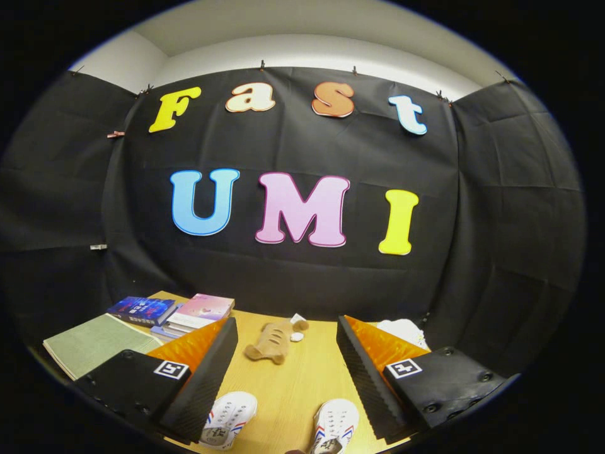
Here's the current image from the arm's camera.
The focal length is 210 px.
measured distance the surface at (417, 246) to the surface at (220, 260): 87 cm
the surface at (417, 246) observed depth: 83 cm
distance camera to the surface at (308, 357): 49 cm
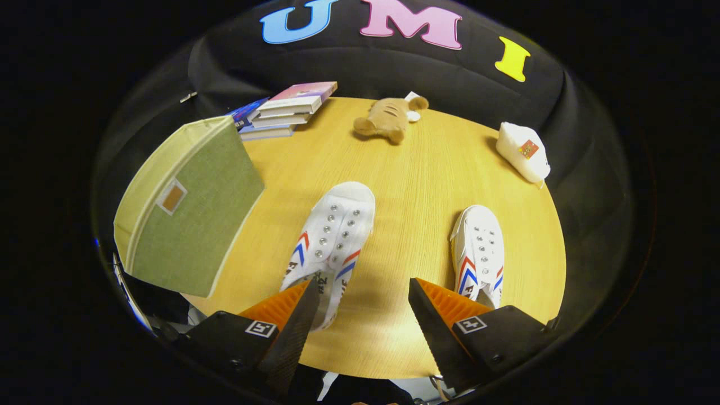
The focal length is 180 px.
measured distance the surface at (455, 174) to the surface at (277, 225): 36 cm
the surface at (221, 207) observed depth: 22 cm
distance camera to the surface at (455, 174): 35 cm
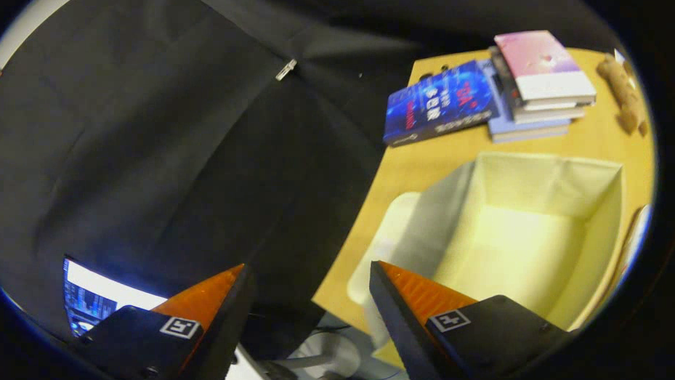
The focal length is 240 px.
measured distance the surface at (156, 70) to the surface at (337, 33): 61 cm
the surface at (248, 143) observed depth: 70 cm
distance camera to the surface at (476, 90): 39 cm
